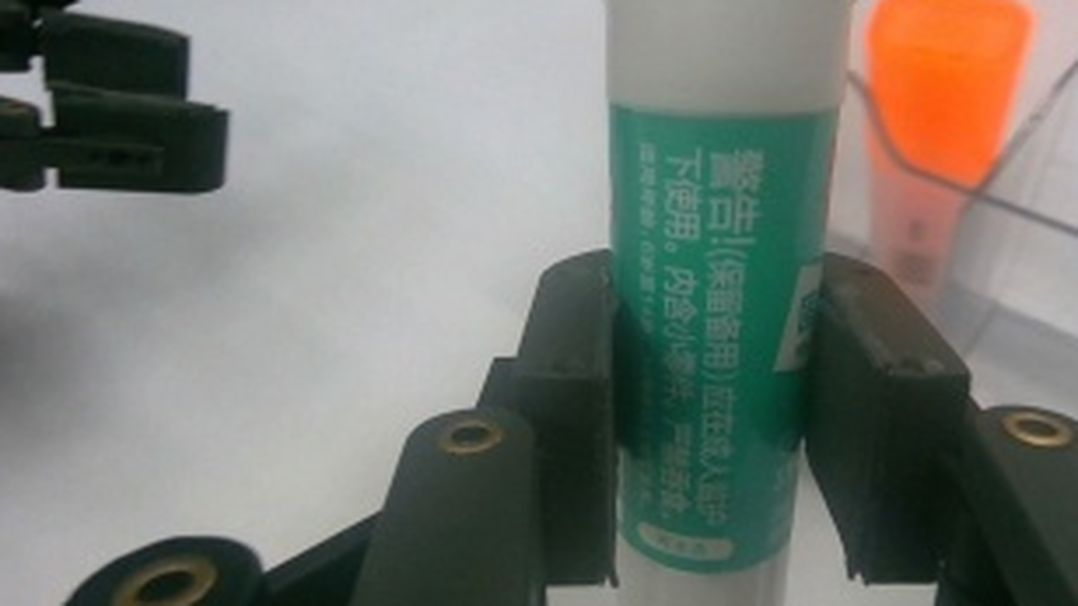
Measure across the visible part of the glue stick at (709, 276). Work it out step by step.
Physical size ≈ 2.5 cm
Endpoints: (614, 276), (820, 276)
Apparent size = 820 - 614 = 206 px
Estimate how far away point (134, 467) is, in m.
0.217
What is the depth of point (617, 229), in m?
0.092
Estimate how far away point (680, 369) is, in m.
0.091
